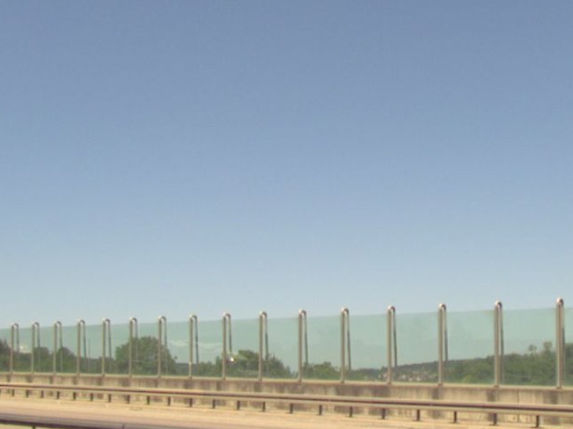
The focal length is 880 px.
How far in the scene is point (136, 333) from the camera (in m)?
38.3

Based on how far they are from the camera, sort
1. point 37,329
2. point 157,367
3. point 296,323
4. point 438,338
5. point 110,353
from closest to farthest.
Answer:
1. point 438,338
2. point 296,323
3. point 157,367
4. point 110,353
5. point 37,329

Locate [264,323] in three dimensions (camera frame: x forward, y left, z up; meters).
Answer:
(32.62, 0.81, -3.99)

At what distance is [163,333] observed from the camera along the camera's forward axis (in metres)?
36.4

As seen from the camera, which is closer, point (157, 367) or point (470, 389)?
point (470, 389)

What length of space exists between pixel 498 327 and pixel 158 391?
15994 millimetres

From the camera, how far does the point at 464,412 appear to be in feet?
80.8

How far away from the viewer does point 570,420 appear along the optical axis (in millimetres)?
23584

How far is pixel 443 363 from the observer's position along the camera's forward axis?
27.0 metres

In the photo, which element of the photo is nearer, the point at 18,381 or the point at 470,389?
the point at 470,389

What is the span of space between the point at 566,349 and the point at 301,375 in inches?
394

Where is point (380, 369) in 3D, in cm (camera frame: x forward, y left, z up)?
(2854, -310, -496)

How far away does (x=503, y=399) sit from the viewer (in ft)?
82.6

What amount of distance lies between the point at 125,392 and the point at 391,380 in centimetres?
1258

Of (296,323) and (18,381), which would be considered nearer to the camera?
(296,323)

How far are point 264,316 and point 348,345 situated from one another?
163 inches

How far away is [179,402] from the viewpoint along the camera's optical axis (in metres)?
35.0

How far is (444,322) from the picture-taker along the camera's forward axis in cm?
2737

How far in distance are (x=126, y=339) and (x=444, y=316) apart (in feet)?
53.7

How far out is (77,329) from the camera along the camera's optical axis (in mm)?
40590

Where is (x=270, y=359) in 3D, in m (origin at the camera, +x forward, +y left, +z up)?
(32.09, 0.60, -5.21)

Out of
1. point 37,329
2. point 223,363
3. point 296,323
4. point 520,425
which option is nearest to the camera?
point 520,425

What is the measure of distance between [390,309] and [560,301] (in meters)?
5.96
